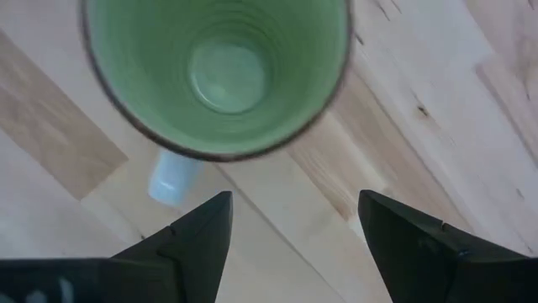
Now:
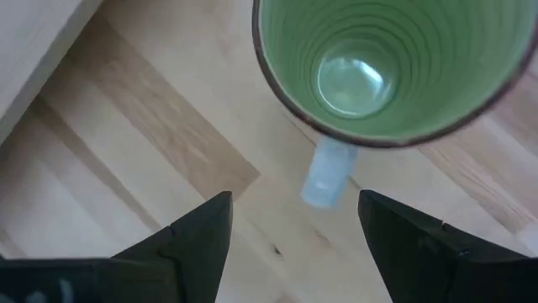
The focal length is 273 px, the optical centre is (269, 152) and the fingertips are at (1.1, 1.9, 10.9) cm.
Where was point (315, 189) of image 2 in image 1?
[160, 186]
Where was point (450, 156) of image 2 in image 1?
[306, 154]
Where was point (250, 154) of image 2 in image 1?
[117, 137]
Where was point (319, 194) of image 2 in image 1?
[165, 192]
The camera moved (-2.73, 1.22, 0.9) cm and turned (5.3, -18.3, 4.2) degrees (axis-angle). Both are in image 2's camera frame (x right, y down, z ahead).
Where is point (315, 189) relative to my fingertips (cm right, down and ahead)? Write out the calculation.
Same point in image 1: (160, 186)
Lens distortion: small
Without the rotation = (160, 186) rotated by (-5.3, 18.3, -4.2) degrees = (255, 213)
Disparity in x = 255 - 315 = -60 px
Pixels from centre = 255 - 269 = -14 px
Depth = (focal length · move right - pixels from centre · move ahead) / disparity = (273 · (-2.73) - (-14) · 0.9) / (-60) = (-745.29 - (-12.6)) / (-60) = -732.69 / (-60) = 12.2 cm
Right of the camera = (x - centre x) · depth / focal length = (315 - 269) · 12.2 / 273 = 2.1 cm
Down from the camera = (y - centre y) · depth / focal length = (189 - 152) · 12.2 / 273 = 1.7 cm
From the fingertips = (right, down, depth) - fingertips = (2.1, 1.7, 12.2) - (1.1, 1.9, 10.9) = (1.0, -0.2, 1.3) cm
Between the fingers? maybe
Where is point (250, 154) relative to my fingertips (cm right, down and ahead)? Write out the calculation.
Same point in image 1: (117, 137)
Lens distortion: small
Without the rotation = (117, 137) rotated by (-5.3, 18.3, -4.2) degrees = (217, 170)
Disparity in x = 217 - 250 = -33 px
Pixels from centre = 217 - 269 = -52 px
Depth = (focal length · move right - pixels from centre · move ahead) / disparity = (273 · (-2.73) - (-52) · 0.9) / (-33) = (-745.29 - (-46.8)) / (-33) = -698.49 / (-33) = 21.2 cm
Right of the camera = (x - centre x) · depth / focal length = (250 - 269) · 21.2 / 273 = -1.5 cm
Down from the camera = (y - centre y) · depth / focal length = (154 - 152) · 21.2 / 273 = 0.2 cm
From the fingertips = (right, down, depth) - fingertips = (-1.5, 0.2, 21.2) - (1.1, 1.9, 10.9) = (-2.6, -1.7, 10.3) cm
Between the fingers? no
